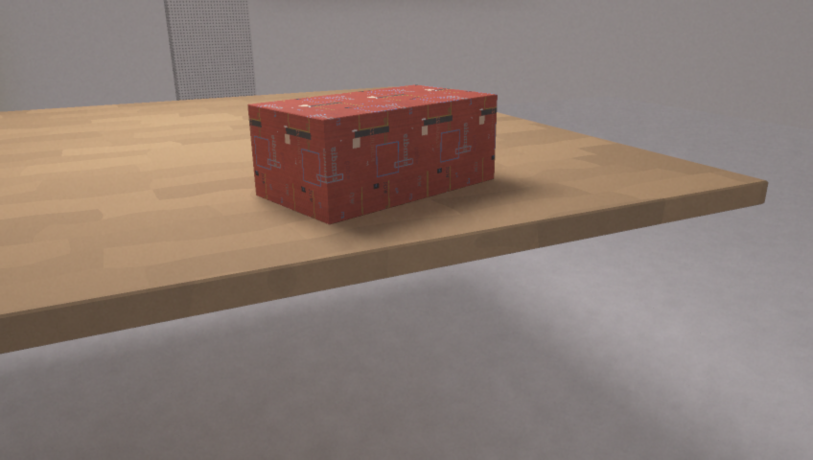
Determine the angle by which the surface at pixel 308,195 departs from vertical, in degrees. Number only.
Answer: 0
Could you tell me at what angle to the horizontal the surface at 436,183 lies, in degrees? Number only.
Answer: 90
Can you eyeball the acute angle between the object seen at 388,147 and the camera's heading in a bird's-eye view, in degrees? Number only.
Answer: 48
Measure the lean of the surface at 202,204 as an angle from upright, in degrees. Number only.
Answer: 90
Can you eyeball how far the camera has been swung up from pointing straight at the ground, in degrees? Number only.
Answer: 70
